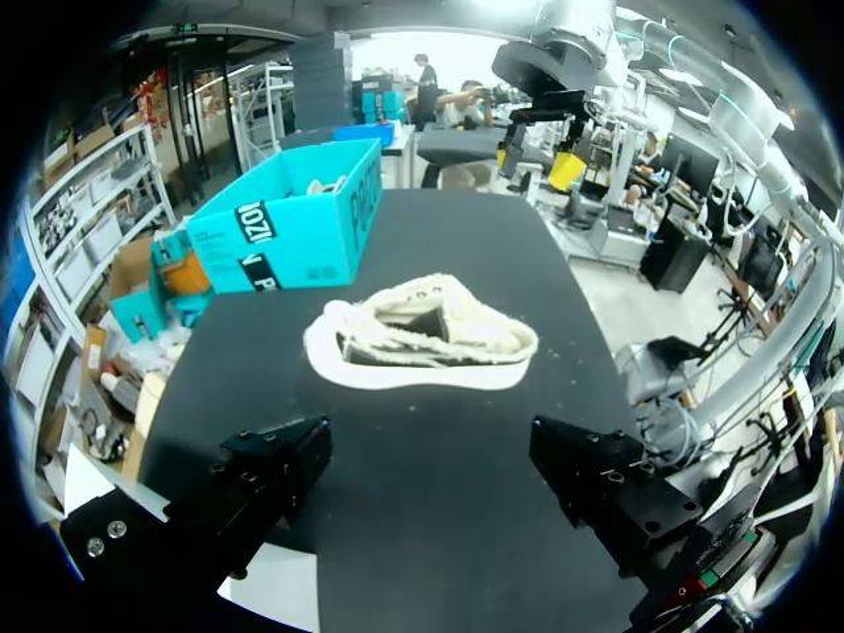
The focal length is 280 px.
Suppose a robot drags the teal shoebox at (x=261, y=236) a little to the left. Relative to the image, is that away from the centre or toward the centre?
away from the centre
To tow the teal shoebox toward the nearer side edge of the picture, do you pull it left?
yes
